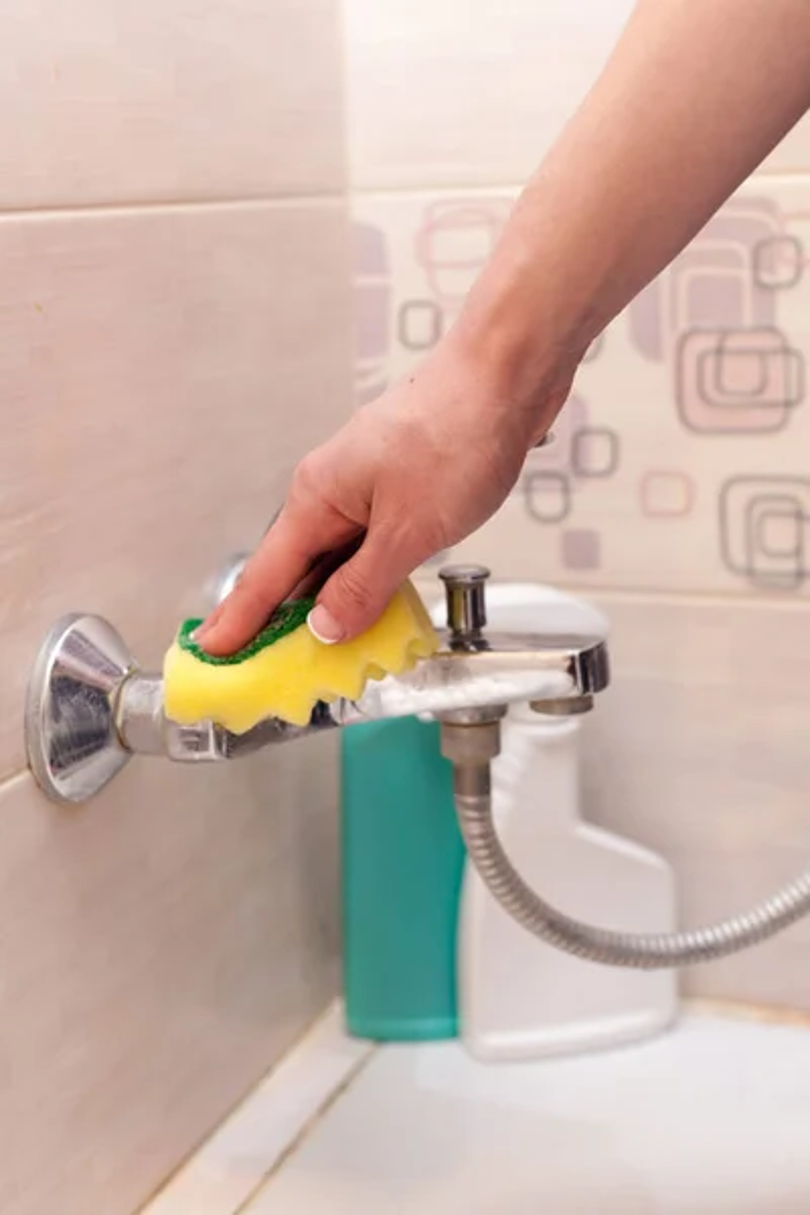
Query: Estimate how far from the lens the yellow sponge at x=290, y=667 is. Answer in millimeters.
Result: 834 mm.
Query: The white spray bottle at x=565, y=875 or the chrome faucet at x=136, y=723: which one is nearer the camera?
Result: The chrome faucet.
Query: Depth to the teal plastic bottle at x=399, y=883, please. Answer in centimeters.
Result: 105.6 cm.
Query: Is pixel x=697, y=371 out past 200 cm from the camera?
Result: No.
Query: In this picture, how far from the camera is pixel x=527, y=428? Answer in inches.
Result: 30.4 in.
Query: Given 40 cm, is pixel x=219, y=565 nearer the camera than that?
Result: No.
